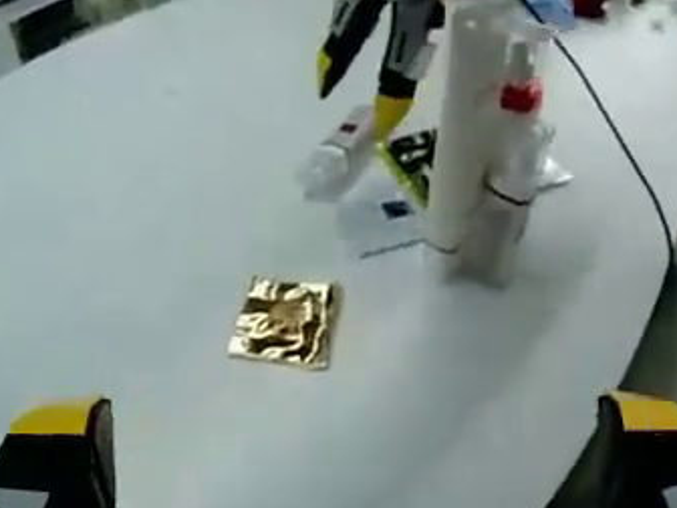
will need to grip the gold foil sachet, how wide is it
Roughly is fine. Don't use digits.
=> six centimetres
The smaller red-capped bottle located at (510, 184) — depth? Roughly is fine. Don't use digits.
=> twenty-three centimetres
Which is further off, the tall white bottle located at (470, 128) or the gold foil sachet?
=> the gold foil sachet
